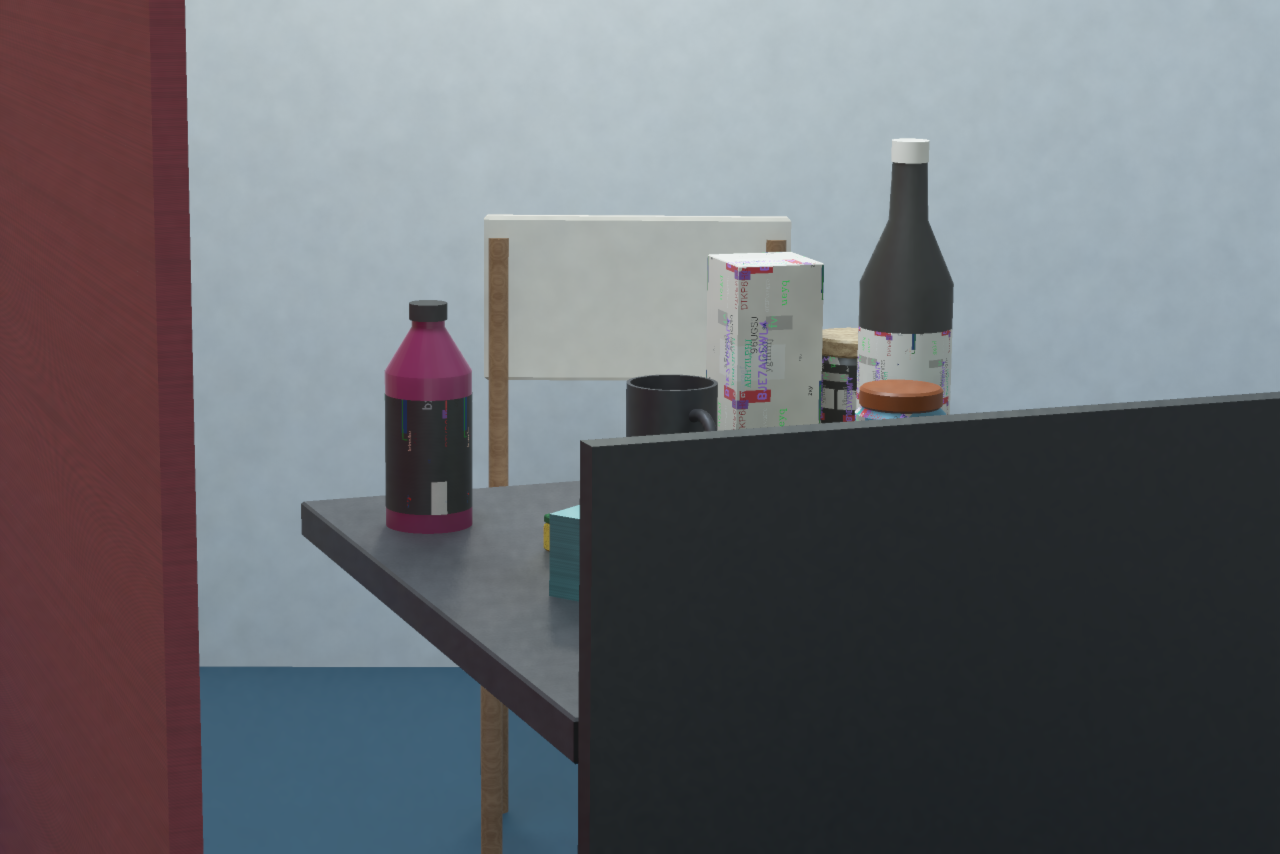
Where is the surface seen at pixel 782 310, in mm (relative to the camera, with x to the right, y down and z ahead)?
(116, -95, 2284)

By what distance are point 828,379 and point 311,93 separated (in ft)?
7.581

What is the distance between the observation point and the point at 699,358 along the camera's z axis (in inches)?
152.00

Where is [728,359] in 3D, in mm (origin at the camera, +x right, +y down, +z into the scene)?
(73, -55, 2300)

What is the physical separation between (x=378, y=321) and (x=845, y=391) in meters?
2.313

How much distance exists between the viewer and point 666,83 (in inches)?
177.80

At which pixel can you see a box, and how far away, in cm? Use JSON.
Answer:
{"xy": [765, 338], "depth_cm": 228.4}

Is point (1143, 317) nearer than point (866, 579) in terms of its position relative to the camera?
No

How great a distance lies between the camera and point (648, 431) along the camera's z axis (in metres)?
2.220

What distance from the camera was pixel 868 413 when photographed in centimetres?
206.2

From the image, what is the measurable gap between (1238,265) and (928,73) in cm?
60.5

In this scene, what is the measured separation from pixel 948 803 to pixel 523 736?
8.524 feet

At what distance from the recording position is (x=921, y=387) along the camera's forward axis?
2073 millimetres

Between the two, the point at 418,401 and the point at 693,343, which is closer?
the point at 418,401

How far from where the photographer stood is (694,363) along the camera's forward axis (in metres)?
3.862

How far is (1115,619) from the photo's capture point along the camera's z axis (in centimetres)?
178.6

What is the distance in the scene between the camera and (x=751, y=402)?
7.517 feet

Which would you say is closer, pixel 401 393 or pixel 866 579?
pixel 866 579
